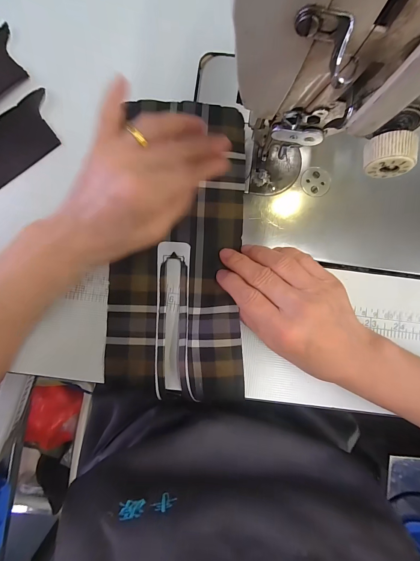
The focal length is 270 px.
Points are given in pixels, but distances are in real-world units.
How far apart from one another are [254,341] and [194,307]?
5.8 cm

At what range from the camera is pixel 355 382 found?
202 mm

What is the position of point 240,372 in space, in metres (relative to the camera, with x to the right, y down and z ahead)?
(0.025, 0.075, 0.222)

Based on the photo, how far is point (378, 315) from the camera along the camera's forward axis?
239 mm

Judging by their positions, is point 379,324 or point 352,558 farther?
point 379,324

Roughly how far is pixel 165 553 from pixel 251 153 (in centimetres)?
29.3

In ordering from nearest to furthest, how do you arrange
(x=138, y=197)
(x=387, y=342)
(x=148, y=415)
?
(x=138, y=197) → (x=387, y=342) → (x=148, y=415)

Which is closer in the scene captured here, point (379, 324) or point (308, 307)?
point (308, 307)

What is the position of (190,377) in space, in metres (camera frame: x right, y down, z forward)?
(-0.016, 0.080, 0.223)

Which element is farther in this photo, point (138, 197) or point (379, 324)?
point (379, 324)

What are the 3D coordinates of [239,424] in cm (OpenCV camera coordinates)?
(3.1, 15.0, 28.4)

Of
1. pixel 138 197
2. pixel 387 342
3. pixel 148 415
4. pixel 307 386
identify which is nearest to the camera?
pixel 138 197

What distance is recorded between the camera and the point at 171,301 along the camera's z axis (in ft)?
0.767

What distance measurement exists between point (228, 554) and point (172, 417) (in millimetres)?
190

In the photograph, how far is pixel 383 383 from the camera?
19.5 centimetres

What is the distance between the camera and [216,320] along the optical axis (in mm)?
221

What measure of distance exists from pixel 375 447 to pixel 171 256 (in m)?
0.533

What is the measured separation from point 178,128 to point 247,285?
0.120m

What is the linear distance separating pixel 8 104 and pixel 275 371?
0.332 m

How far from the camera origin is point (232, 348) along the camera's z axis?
22.0cm

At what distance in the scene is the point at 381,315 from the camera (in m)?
0.238

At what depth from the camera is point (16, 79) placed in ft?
0.784

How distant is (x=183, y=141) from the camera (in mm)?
183
